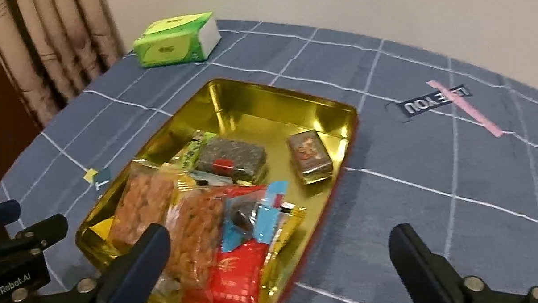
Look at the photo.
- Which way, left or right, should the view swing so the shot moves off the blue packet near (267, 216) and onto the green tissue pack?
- Left.
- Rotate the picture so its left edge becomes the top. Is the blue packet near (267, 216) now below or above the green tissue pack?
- Below.
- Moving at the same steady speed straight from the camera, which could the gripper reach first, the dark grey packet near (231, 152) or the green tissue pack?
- The dark grey packet.
